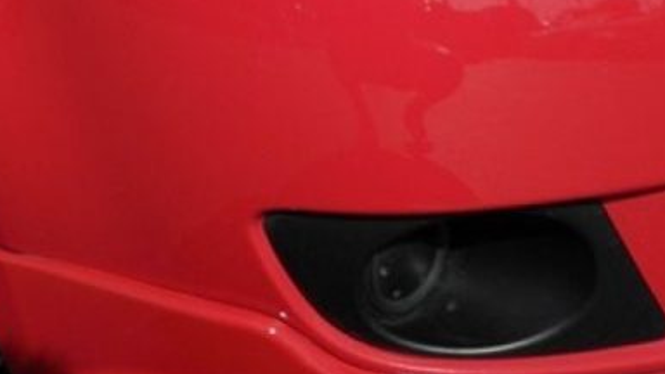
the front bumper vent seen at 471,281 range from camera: 170 cm
